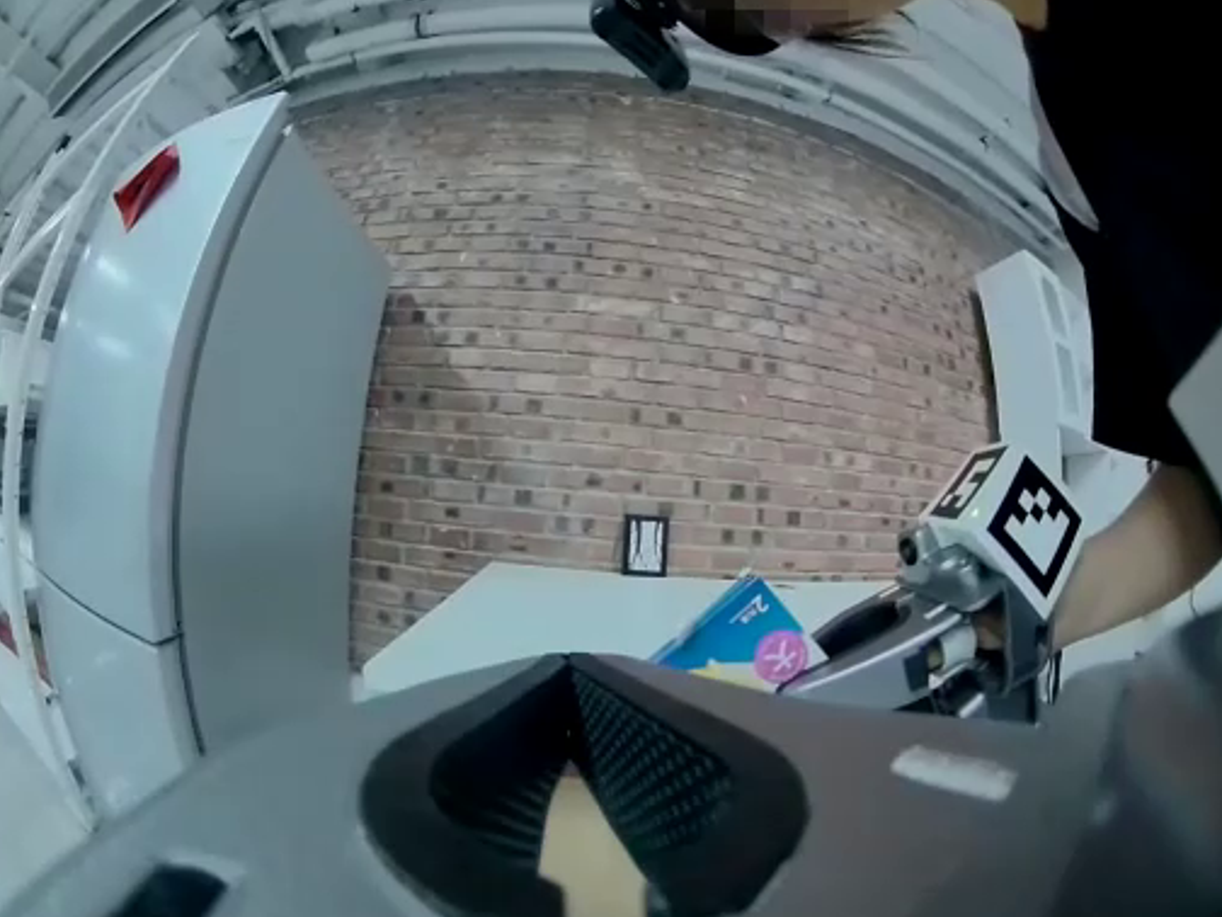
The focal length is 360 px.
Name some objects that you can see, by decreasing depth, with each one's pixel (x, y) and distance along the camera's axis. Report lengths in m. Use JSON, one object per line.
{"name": "small black picture frame", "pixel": [643, 537], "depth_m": 0.874}
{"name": "blue box", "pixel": [750, 639], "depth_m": 0.177}

